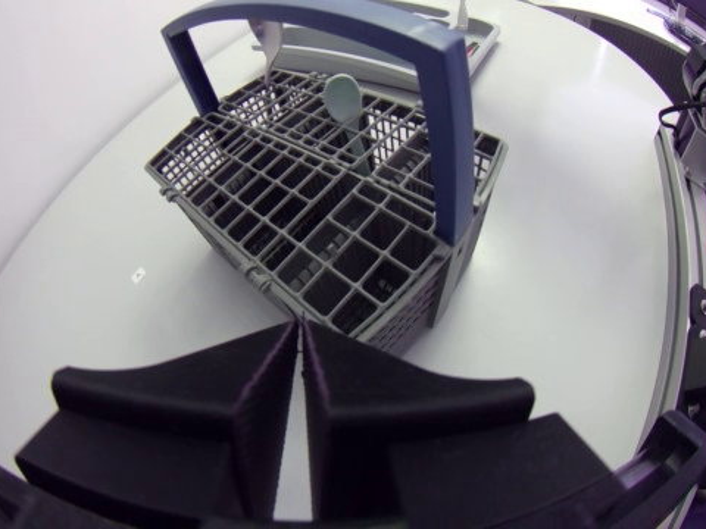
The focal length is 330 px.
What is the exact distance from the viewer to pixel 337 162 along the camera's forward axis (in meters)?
0.182

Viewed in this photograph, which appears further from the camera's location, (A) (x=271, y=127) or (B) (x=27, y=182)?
(B) (x=27, y=182)

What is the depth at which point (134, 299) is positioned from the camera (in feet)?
0.975

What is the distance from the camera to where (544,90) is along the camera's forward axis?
0.382 m

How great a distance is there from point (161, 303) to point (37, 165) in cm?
44.9

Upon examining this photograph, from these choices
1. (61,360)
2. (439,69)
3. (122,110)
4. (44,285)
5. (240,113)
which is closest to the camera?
(439,69)

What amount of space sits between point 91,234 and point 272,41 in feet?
1.189

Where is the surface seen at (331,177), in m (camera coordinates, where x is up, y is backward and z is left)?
(0.047, -0.176, 0.011)

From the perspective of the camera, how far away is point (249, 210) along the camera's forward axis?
0.171 m

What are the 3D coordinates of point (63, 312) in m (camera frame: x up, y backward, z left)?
(-0.070, -0.300, 0.358)

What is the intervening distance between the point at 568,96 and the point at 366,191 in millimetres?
427

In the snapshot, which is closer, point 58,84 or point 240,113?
point 240,113

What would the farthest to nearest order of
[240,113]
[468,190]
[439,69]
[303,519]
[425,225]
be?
1. [240,113]
2. [303,519]
3. [425,225]
4. [468,190]
5. [439,69]

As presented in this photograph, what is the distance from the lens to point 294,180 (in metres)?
0.192

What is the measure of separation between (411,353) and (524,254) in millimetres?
132

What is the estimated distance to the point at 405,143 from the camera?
19.1 centimetres

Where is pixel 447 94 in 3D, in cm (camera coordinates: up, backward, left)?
(5.1, -9.0, -3.1)

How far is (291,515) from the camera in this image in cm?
18.7

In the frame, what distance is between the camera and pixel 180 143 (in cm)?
22.4

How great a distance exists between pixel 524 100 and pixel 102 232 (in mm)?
608

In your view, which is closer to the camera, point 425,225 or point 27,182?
point 425,225

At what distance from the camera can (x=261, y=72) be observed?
50.8 centimetres

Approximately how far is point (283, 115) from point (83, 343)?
1.067 feet
